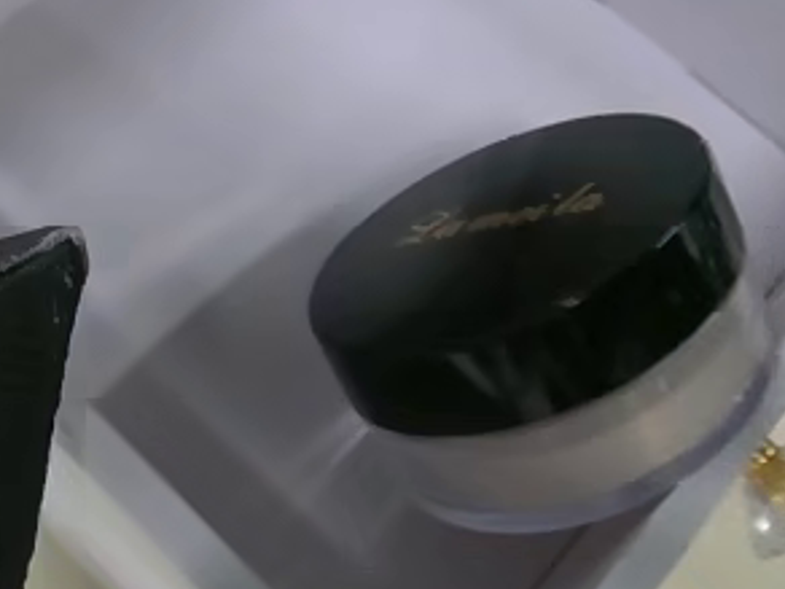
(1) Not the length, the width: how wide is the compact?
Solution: about 1.9 inches
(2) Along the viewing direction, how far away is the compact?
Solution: about 4.4 inches
